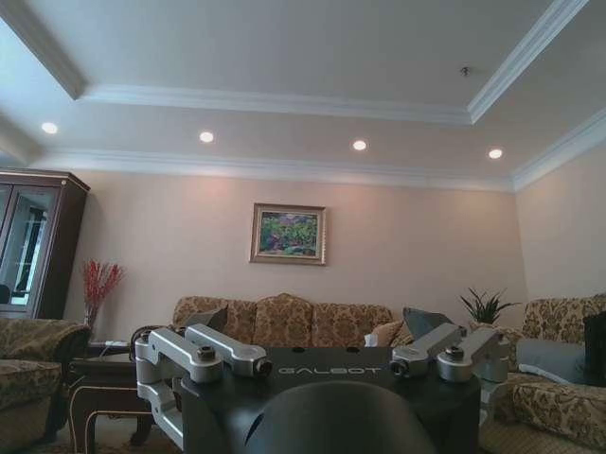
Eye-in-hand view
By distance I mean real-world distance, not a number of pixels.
distance from the spot at (153, 99) to the spot at (436, 192) is roughly 3.07 m
Along the camera's viewing axis, the spot at (128, 152) is 4.05 m out.
The camera sees the spot at (587, 240) at a depth of 3.20 m.
The spot at (524, 427) appears at a camera distance of 1.77 m.
